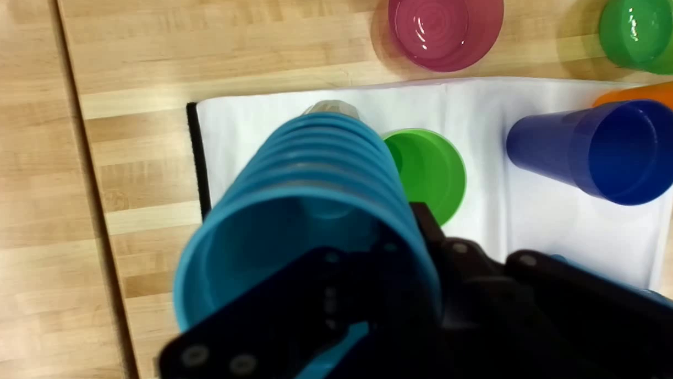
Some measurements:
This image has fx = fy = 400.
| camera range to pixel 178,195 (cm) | 46.3 |
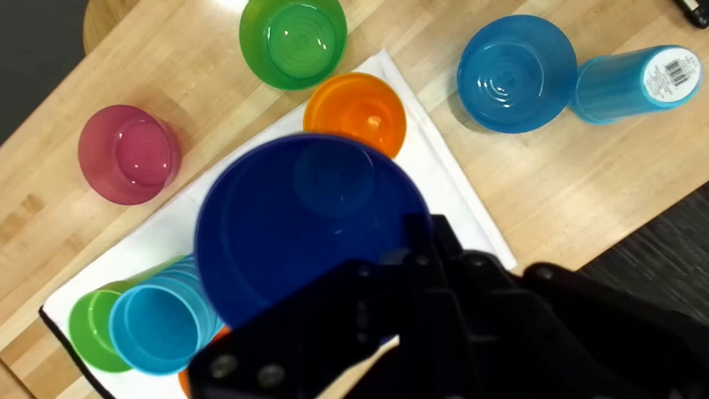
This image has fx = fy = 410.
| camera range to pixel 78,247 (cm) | 56.0 |
